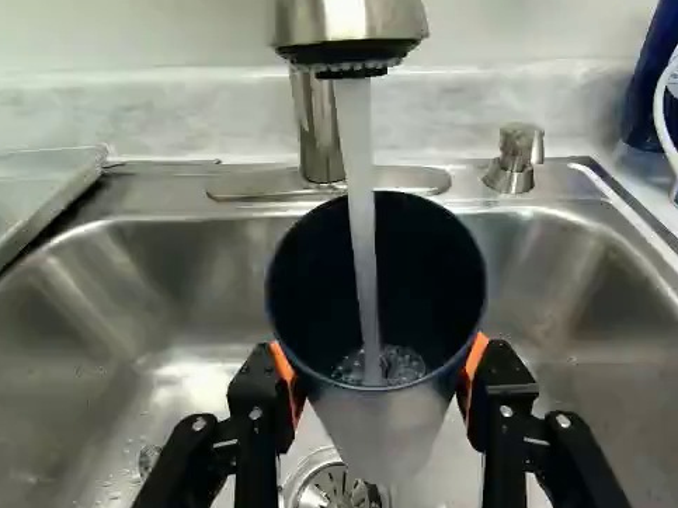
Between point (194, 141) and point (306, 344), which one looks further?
point (194, 141)

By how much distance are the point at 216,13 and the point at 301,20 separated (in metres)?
0.34

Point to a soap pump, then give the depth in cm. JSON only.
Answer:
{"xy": [518, 156], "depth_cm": 30.3}

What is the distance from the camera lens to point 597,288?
26.0 cm

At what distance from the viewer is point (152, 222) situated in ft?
1.11

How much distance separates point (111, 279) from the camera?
1.161ft

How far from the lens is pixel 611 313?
9.72 inches

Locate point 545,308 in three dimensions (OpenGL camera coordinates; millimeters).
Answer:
(208, -54, -312)

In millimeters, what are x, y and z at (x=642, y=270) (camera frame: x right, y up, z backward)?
(230, -12, -227)

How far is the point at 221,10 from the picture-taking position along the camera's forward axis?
0.36 m

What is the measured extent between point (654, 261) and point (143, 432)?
0.51m

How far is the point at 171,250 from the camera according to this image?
352 mm

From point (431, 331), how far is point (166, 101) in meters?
0.39

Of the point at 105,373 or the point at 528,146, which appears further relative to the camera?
the point at 105,373

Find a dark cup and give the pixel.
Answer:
[448, 256]

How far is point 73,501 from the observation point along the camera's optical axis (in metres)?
0.32

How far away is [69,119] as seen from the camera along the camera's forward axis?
1.359 feet

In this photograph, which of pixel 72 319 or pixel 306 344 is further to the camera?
pixel 72 319

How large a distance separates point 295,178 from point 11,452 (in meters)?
0.32

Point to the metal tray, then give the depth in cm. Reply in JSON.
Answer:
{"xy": [0, 212], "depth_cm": 34.6}
